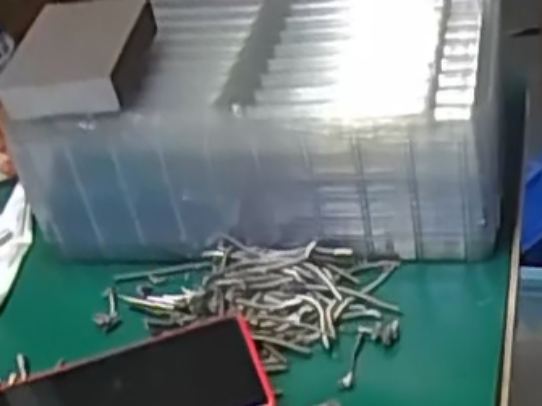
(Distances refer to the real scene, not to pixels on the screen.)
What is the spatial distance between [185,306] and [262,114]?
12.0 cm

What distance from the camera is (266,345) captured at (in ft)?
1.633

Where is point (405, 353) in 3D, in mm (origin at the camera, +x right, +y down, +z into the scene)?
(71, 80, 494)

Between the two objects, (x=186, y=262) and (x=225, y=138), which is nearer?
(x=225, y=138)

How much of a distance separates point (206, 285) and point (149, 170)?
0.072m

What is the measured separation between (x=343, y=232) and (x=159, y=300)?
0.374 ft

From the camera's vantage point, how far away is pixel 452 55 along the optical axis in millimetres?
530

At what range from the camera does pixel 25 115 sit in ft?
1.721

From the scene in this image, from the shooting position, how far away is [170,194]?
539 millimetres

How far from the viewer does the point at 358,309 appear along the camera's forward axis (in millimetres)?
511

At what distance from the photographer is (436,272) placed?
1.750 feet

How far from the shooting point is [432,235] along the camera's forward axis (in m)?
0.525

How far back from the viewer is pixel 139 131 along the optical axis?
0.513 m

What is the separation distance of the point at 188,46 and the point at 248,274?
145 millimetres

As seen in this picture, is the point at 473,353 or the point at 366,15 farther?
the point at 366,15

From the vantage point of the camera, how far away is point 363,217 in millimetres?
528

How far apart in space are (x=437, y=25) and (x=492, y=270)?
147 mm

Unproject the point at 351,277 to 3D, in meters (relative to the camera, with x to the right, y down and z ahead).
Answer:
(0.046, 0.042, 0.534)

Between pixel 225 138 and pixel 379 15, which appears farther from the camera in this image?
pixel 379 15

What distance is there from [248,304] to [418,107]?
14.2 cm

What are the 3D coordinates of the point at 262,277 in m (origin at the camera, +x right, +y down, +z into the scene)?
(-0.004, 0.042, 0.532)
